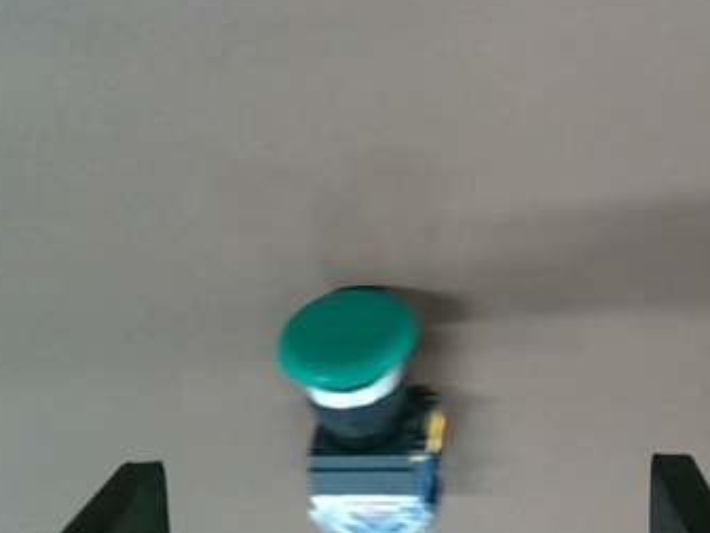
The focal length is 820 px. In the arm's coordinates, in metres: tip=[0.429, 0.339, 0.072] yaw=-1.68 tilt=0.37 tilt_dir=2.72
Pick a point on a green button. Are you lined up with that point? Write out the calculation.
Green button: at (343, 339)
Going straight down, the gripper lands at: (462, 263)
Error right in the image ≈ -0.032 m
Error up in the image ≈ -0.015 m
Image right, in the arm's axes = (cos(yaw), sin(yaw)) = (cos(-1.68), sin(-1.68)) = (-0.109, -0.994)
Image up, in the arm's axes = (-sin(yaw), cos(yaw)) = (0.994, -0.109)
Move = error right · image right + error up · image up = -0.032 · (-0.109, -0.994) + (-0.015) · (0.994, -0.109) = (-0.011, 0.033) m
Target = tip + move = (0.429, 0.339) + (-0.011, 0.033) = (0.418, 0.372) m
Distance to move = √((-0.011)² + 0.033²) = 0.035 m
Lined up (within 0.02 m)? 0.035 ≥ 0.02, so no
